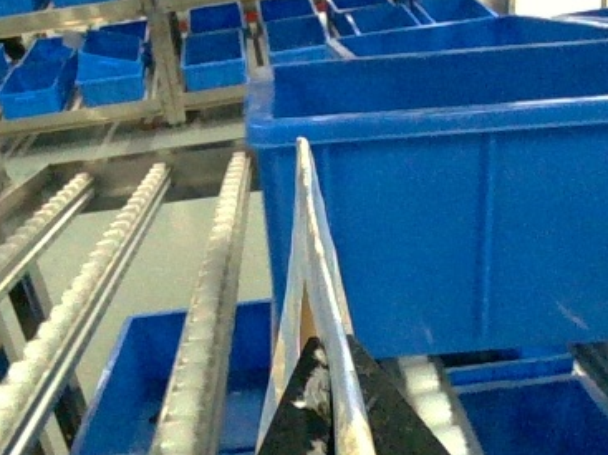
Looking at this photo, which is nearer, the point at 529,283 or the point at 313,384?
the point at 313,384

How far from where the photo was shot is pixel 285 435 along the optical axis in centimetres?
7.5

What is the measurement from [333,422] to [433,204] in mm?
365

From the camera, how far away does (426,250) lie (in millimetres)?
449

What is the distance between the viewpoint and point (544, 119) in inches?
16.34

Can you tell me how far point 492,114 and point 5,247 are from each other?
2.376ft

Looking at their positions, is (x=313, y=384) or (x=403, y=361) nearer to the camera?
(x=313, y=384)

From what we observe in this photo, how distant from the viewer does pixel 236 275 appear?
0.734 m

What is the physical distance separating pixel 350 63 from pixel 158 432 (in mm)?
453

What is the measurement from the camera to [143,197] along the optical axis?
1.041 meters

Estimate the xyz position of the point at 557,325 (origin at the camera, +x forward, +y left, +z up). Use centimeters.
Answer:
(47.6, -17.6, -6.8)

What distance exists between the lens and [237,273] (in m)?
0.740

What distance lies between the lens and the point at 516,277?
0.461 meters

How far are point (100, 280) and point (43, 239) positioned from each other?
24.3 centimetres

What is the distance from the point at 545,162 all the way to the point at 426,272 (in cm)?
10.4

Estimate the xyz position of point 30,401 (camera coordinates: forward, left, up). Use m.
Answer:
(0.538, 0.224, -0.143)

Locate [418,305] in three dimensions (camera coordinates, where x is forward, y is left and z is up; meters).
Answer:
(0.465, -0.078, -0.053)

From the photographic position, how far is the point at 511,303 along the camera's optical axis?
0.468 m

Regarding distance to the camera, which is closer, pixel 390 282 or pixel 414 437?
pixel 414 437

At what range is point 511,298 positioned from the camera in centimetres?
46.7

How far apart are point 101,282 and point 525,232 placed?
49.9 centimetres
